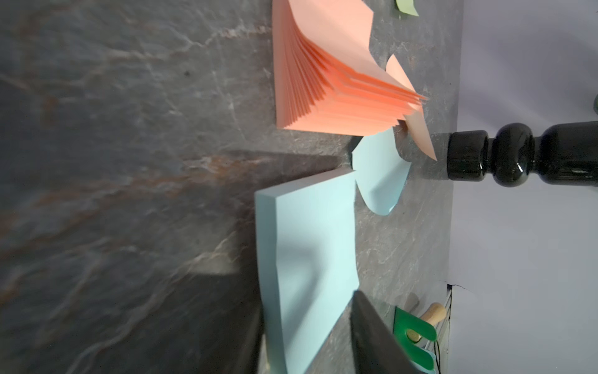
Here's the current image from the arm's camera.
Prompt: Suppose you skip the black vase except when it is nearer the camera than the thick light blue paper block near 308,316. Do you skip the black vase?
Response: yes

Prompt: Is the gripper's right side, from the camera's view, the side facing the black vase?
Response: yes

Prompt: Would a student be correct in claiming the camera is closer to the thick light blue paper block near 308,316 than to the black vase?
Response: yes

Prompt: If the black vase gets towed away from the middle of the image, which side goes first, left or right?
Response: right

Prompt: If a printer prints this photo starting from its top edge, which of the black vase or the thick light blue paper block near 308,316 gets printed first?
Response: the black vase

